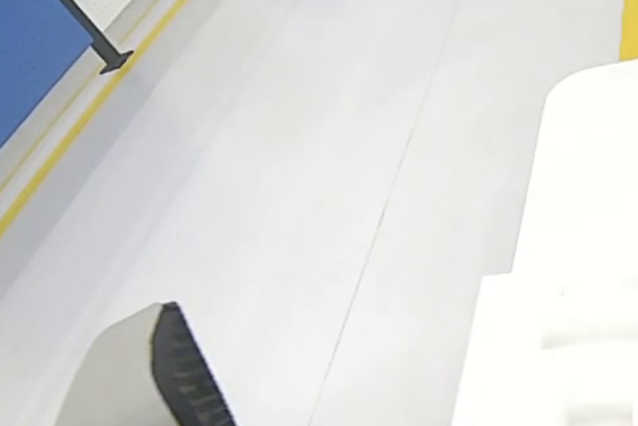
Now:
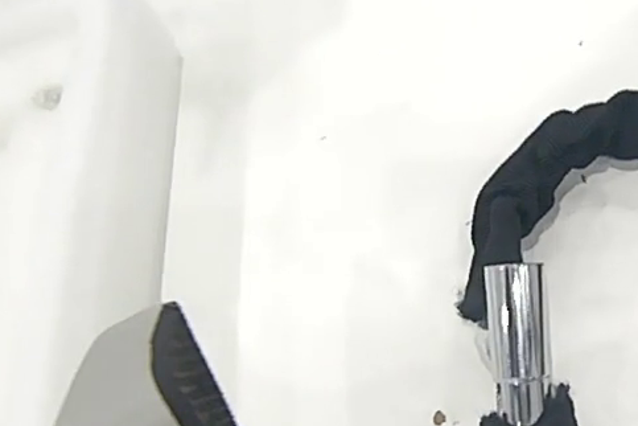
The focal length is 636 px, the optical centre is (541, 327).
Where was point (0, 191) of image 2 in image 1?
out of view
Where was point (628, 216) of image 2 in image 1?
out of view
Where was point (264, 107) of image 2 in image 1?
out of view
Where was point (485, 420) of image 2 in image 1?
out of view
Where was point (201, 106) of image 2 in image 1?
out of view
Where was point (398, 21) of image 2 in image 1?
out of view
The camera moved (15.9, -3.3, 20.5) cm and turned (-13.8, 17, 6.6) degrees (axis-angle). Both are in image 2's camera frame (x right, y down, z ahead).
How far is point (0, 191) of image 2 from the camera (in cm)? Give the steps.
Match in image 1: out of view, so can't triangulate
Depth by eye ~ 22.8 cm
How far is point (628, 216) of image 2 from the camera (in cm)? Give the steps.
Match in image 1: out of view, so can't triangulate
Depth by eye ~ 23.7 cm
